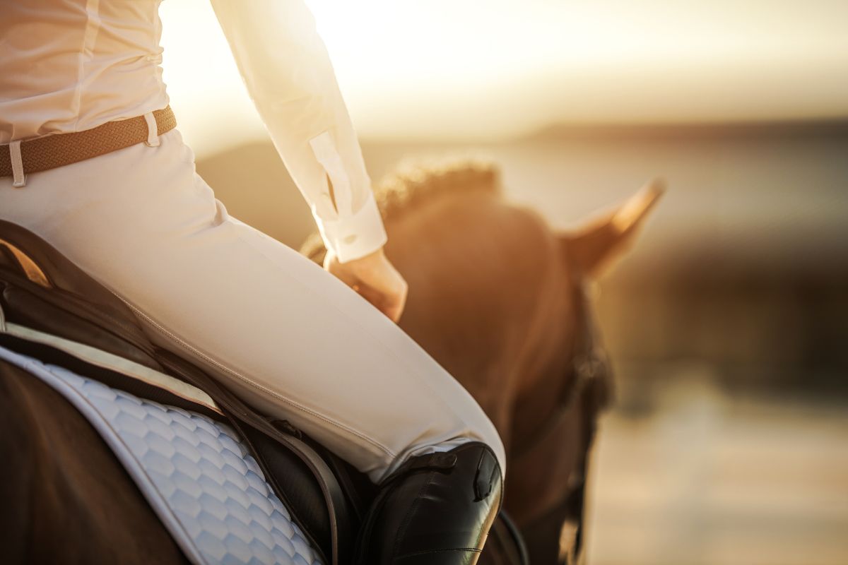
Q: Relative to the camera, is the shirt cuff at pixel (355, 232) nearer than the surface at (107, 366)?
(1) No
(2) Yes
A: 1
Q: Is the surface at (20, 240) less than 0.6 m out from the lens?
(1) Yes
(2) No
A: 2
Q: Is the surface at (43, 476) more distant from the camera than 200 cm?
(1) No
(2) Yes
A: 1
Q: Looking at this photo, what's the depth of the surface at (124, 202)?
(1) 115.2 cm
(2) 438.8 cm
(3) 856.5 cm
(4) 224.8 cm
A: 1
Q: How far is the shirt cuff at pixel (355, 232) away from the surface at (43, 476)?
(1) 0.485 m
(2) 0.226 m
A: 1
